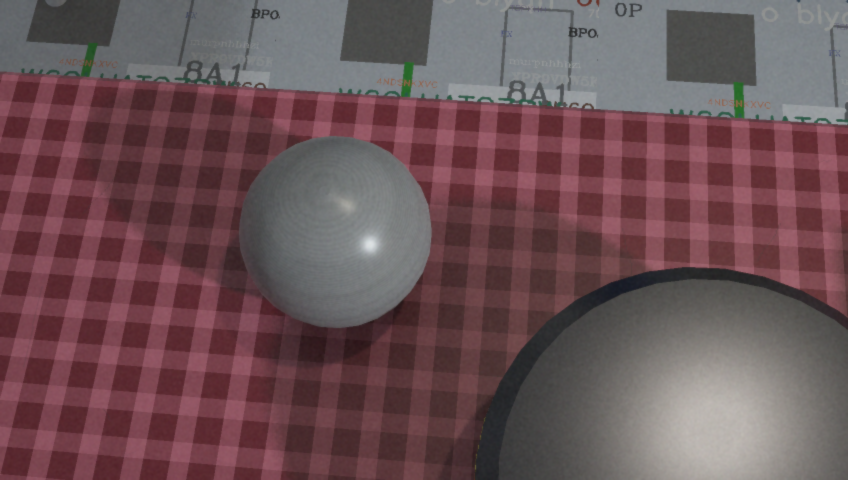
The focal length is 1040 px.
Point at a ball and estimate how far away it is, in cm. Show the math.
Position in the image: (335, 231)
Opposite edges: (267, 164), (402, 299)
Apparent span = √((402 − 267)² + (299 − 164)²) = 191 px
True span ≈ 3.8 cm
Distance from the camera = focal length × true span ÷ apparent span = 1040 × 3.8 ÷ 191 = 20.7 cm
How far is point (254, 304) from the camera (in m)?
0.23
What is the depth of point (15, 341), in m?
0.23
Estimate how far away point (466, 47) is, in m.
1.24
